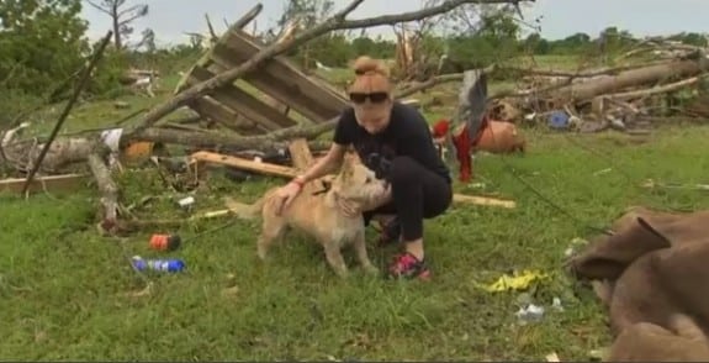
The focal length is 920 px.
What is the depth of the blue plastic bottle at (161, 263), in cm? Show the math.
Edge pixels: (131, 262), (185, 267)
Physical size ≈ 30.4 cm
Apparent size = √((185 - 131)² + (267 - 262)²) = 54 px
Depth = focal length · physical size / apparent size = 920 · 30.4 / 54 = 517.9 cm
